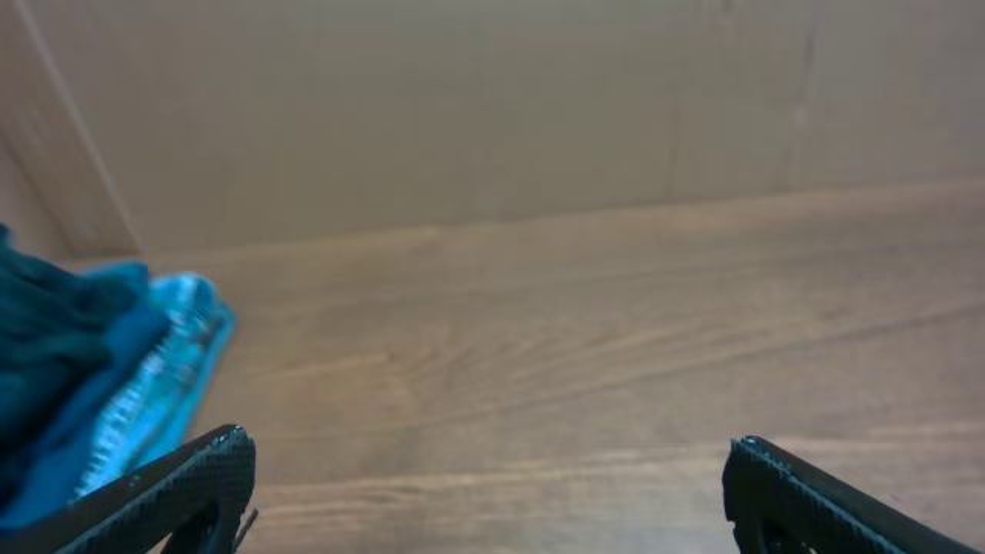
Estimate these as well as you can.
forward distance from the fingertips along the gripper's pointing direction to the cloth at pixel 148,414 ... 181 mm
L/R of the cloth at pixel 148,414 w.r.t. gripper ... left
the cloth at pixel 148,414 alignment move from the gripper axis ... 227 mm left; 151 mm down
